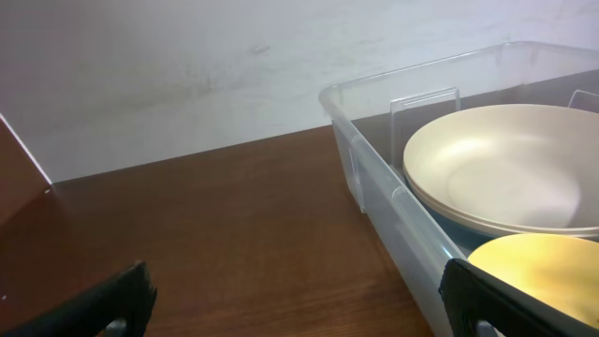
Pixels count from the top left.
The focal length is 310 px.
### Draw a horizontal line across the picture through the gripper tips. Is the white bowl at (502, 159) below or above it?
Above

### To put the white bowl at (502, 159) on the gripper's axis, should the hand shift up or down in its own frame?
Down

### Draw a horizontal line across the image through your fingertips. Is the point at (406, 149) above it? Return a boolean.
True

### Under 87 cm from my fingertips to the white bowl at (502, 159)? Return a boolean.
True

